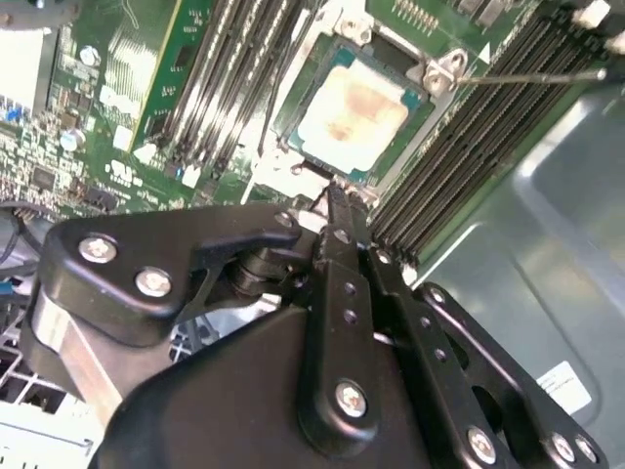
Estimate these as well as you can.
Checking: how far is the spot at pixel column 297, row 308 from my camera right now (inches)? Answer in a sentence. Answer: The distance from the camera to the spot at pixel column 297, row 308 is 3.4 in.
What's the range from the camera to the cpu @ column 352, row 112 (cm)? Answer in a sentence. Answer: Looking through the camera, the cpu @ column 352, row 112 is about 18.4 cm away.
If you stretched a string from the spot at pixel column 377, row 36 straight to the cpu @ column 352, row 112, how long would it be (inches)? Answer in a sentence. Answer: The estimated distance from the cpu @ column 352, row 112 to the spot at pixel column 377, row 36 is 1.3 in.
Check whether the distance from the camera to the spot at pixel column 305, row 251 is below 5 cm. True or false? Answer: false
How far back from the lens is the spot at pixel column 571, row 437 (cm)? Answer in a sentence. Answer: In camera coordinates, the spot at pixel column 571, row 437 has a depth of 8.4 cm.
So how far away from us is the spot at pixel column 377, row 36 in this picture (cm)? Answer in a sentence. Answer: The spot at pixel column 377, row 36 has a depth from the camera of 17.0 cm.
